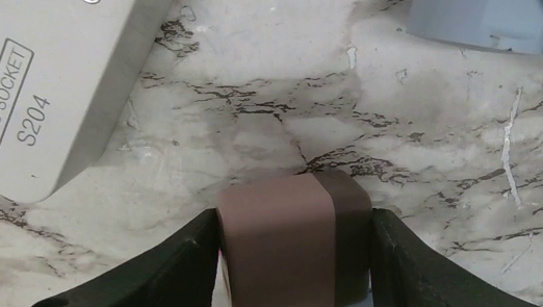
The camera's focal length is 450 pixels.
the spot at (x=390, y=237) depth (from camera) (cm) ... 11
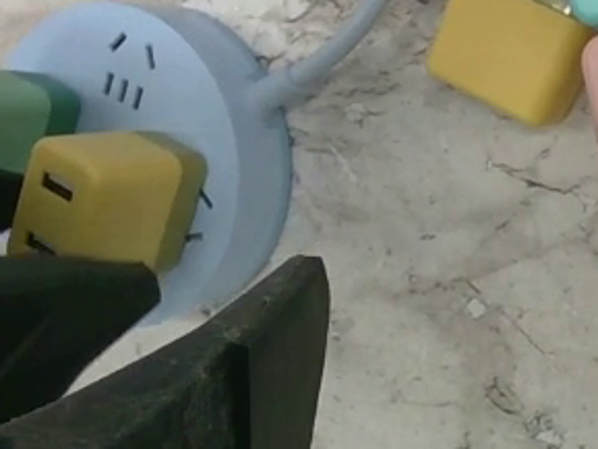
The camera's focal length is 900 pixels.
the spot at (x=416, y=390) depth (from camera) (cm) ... 29
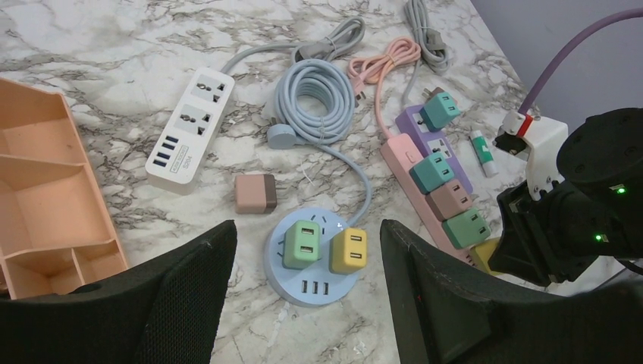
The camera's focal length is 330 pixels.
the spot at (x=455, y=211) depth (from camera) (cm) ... 41
